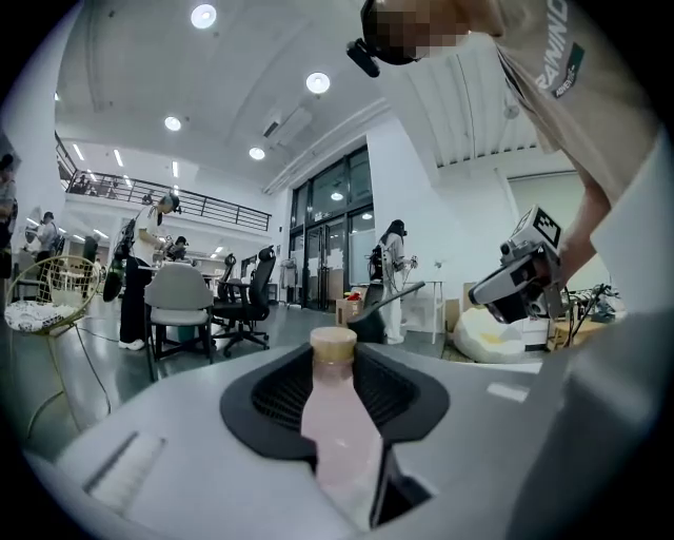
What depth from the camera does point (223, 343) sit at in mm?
1464

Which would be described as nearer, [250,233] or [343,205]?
[343,205]

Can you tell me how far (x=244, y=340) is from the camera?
65.74 inches

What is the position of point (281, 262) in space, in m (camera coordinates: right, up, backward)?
(-1.648, 0.170, -4.724)

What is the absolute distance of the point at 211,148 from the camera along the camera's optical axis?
383.2cm

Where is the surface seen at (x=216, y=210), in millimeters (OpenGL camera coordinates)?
(-4037, 1944, -4484)

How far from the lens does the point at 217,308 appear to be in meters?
1.27

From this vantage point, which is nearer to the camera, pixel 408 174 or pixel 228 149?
pixel 408 174

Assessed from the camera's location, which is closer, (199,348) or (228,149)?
(199,348)

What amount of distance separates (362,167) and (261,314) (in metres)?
4.23

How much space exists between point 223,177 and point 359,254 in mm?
5608

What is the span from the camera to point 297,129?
372.7cm

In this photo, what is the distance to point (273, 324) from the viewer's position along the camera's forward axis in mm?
2541

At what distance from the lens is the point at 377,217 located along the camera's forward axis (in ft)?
9.78

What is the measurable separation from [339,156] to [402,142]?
2155 millimetres

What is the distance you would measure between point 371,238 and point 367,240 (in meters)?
0.12

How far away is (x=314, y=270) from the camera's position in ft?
14.96

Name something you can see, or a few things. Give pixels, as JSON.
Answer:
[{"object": "pale pink bottle", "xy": [338, 428]}]
